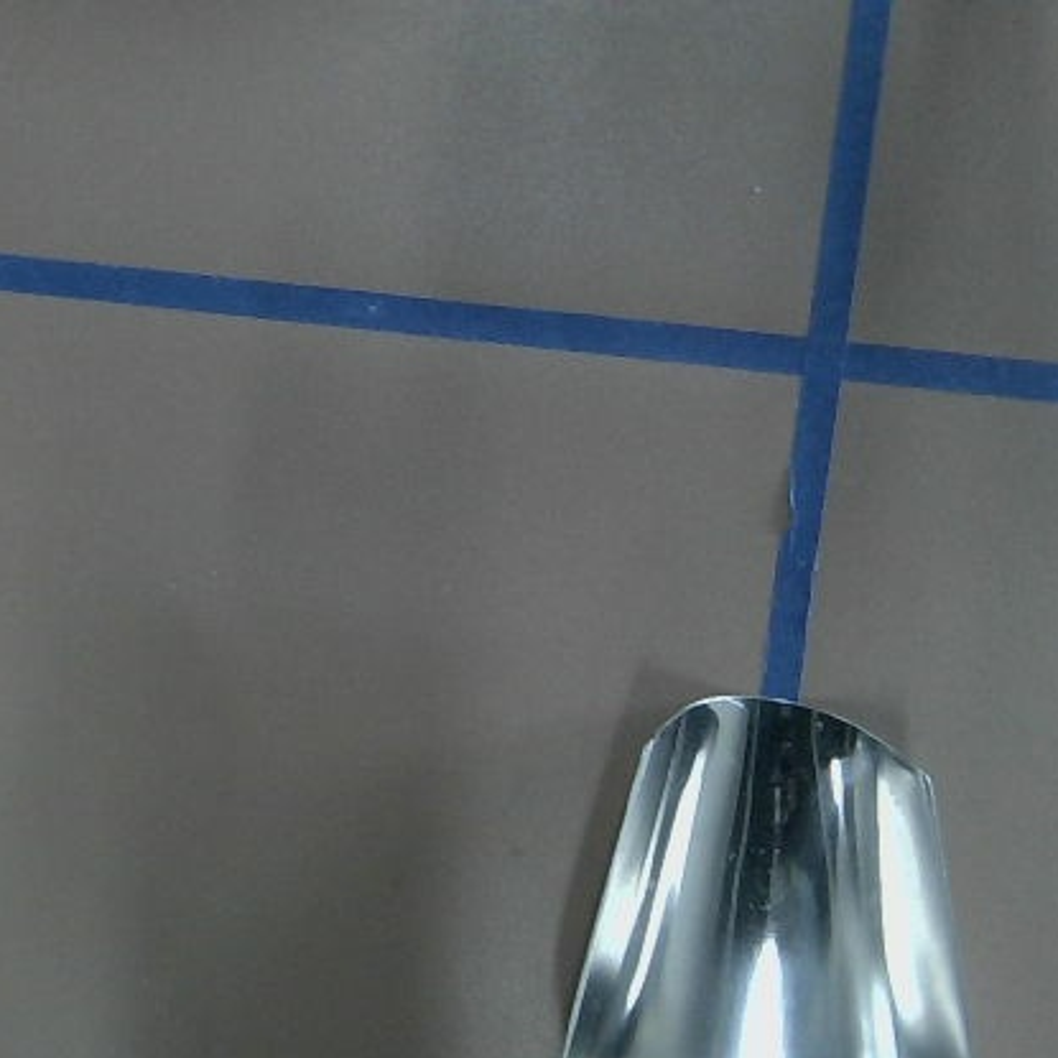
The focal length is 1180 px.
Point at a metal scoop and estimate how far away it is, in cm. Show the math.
Position in the image: (768, 1056)
Endpoints: (587, 959), (952, 959)
Apparent span = 952 - 587 = 365 px
Real span ~ 8.9 cm
Depth = focal length * real span / apparent span = 1180 * 8.9 / 365 = 28.8 cm
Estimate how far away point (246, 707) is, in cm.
31.7
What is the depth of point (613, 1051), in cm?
28.8
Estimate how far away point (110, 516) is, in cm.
32.0
